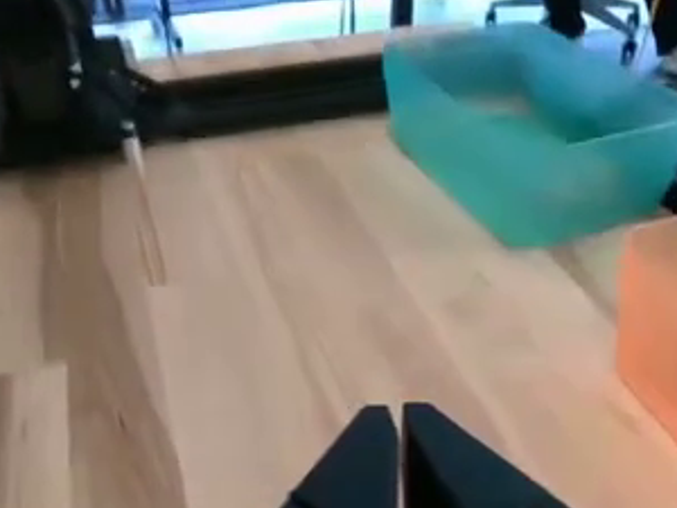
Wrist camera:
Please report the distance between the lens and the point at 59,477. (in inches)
about 11.5 inches

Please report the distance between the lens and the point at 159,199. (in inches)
about 18.8 inches

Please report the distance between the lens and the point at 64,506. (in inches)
about 11.0 inches

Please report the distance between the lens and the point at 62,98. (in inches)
about 20.1 inches

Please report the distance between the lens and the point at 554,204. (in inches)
about 16.3 inches

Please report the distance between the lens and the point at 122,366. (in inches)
about 13.6 inches

